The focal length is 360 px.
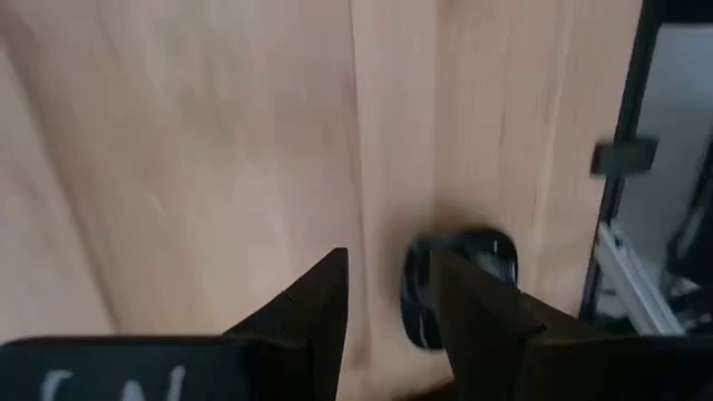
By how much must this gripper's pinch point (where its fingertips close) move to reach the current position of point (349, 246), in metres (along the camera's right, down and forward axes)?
(-0.016, 0.006, 0.102)

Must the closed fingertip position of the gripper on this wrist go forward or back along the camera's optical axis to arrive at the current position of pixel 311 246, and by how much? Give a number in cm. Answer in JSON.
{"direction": "forward", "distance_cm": 9.4}

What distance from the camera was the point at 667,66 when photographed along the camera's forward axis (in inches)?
9.88

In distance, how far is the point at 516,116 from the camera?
22.4 cm

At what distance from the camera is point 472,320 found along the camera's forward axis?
0.250ft

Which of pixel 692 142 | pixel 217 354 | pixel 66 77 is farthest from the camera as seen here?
pixel 692 142

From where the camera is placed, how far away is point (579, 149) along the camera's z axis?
252 mm

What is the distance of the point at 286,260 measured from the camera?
0.658ft

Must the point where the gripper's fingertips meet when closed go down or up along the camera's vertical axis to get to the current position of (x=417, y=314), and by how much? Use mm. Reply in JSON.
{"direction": "down", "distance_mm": 47}

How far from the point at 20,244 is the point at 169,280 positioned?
0.061 metres

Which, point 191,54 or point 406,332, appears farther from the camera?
point 406,332

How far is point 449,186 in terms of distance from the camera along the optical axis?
223mm

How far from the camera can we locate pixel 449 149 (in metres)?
0.215

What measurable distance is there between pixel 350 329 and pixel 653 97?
0.268m

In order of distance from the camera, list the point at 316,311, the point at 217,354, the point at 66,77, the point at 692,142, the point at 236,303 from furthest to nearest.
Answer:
the point at 692,142 > the point at 236,303 > the point at 66,77 > the point at 316,311 > the point at 217,354

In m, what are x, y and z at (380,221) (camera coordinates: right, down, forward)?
(0.012, 0.010, 0.214)

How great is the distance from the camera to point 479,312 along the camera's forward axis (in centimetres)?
7.3

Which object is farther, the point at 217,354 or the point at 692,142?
the point at 692,142

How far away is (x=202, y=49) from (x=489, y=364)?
6.29 inches

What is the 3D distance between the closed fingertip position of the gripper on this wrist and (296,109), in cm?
10.2

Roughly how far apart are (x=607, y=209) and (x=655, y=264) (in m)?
0.104

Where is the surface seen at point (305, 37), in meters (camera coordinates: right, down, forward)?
(-0.025, -0.078, 0.168)

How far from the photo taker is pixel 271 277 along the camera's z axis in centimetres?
20.1

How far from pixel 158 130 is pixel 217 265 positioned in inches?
2.85

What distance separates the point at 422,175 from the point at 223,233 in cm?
11.5

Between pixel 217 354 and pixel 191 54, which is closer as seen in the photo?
pixel 217 354

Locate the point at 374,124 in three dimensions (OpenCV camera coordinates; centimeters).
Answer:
(0.8, -4.3, 19.3)
